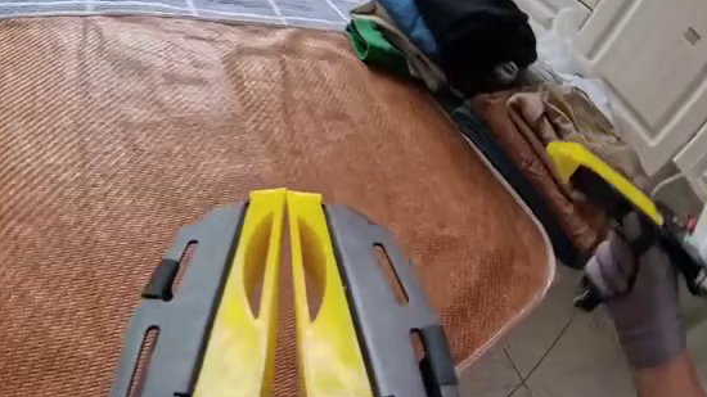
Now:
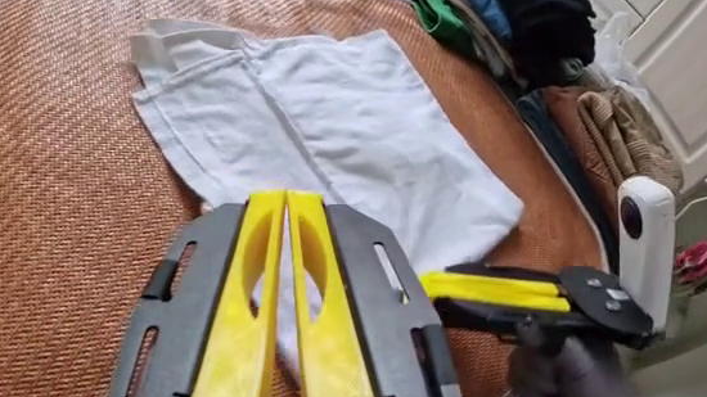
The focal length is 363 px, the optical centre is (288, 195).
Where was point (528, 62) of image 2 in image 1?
[461, 73]
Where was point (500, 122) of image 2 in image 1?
[433, 135]
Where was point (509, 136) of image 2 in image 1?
[442, 148]
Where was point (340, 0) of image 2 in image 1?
[270, 42]
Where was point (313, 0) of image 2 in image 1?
[243, 46]
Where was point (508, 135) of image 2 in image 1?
[441, 147]
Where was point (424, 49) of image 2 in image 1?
[354, 76]
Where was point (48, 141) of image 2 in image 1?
[11, 194]
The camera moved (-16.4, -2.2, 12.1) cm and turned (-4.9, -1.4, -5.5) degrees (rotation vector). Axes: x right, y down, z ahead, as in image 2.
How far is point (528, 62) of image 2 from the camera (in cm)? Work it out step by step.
In image 1: (461, 73)
Lens distortion: too large to triangulate
Depth ≈ 130.9 cm
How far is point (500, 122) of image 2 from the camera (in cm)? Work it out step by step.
In image 1: (433, 135)
Lens distortion: too large to triangulate
Depth ≈ 124.3 cm
